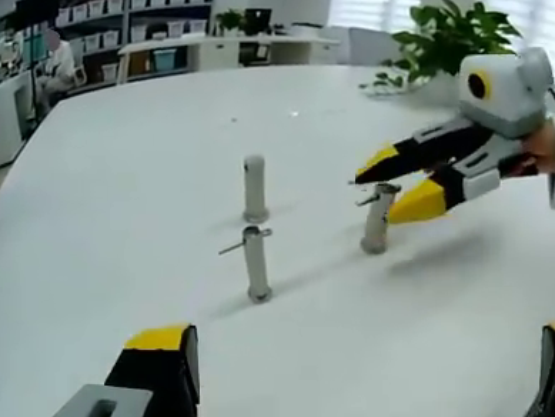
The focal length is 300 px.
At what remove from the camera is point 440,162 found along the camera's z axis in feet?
0.809

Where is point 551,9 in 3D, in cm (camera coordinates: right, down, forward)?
(194.2, -158.4, 120.6)

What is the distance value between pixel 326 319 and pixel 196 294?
0.104 metres

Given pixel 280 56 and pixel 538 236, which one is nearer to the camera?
pixel 538 236

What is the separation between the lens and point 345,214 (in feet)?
1.047

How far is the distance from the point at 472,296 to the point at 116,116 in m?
0.725

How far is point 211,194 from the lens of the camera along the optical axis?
350 millimetres

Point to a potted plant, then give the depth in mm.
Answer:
(451, 34), 650 mm

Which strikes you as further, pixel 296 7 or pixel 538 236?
pixel 296 7

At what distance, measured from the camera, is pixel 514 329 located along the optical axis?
180 mm

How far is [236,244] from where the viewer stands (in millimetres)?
270

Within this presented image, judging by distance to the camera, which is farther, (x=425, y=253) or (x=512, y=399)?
(x=425, y=253)

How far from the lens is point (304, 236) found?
291 mm

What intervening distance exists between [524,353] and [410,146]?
20.9 cm

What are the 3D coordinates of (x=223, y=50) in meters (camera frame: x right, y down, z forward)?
(-0.602, -1.462, 2.602)

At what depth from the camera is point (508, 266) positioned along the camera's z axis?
240 mm

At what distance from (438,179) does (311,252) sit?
0.423 ft

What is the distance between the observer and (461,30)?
664mm
